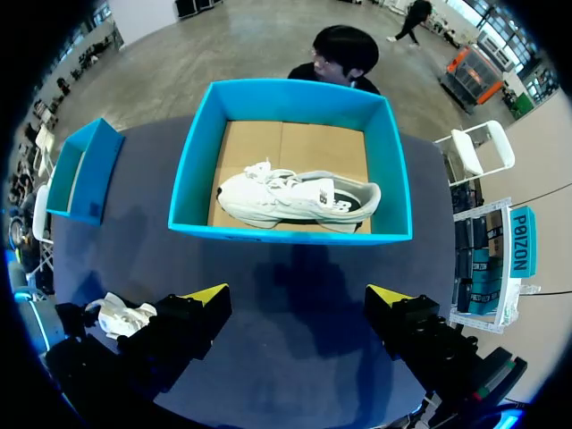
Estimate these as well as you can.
How far does the point at [174, 102] lie from the point of view of this shot? Around 1257 mm
Need the farther of the point at [430, 154] and the point at [446, 272] from the camera. The point at [430, 154]
hey which is further back, the point at [273, 172] or the point at [323, 281] The point at [323, 281]
How far away from the viewer does the point at [211, 208] sit? Around 370 mm
How far back from the lens is the point at [445, 133]? Around 1533 mm
need distance the point at [211, 208] to the point at [445, 133] Around 2448 mm
How far is the point at [430, 154] from the point at [273, 172]? Around 509 mm
